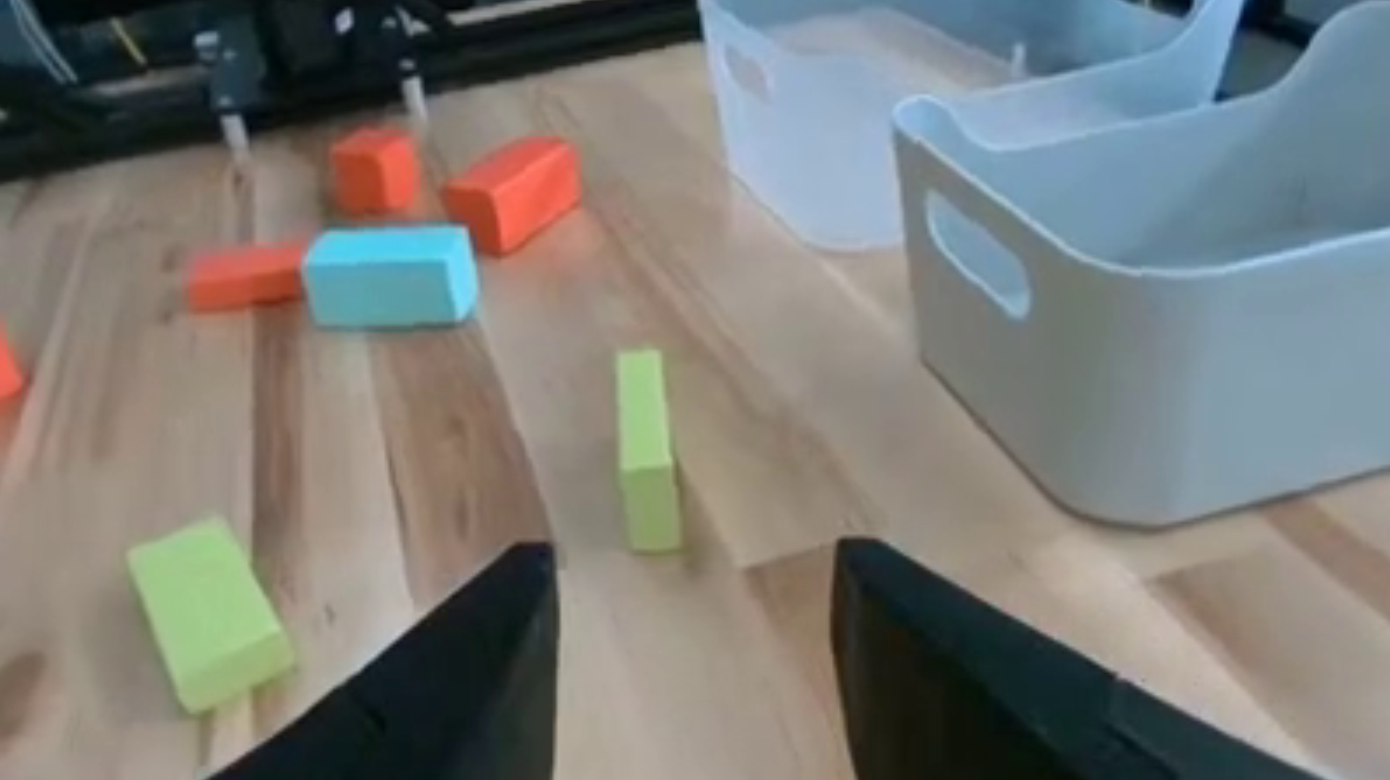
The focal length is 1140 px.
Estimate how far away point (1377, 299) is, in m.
0.266
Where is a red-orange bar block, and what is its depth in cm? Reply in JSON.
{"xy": [236, 278], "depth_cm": 48.1}
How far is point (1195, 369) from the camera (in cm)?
26.7
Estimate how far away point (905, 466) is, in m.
0.342
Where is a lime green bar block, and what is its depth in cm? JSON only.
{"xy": [218, 634], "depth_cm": 29.3}
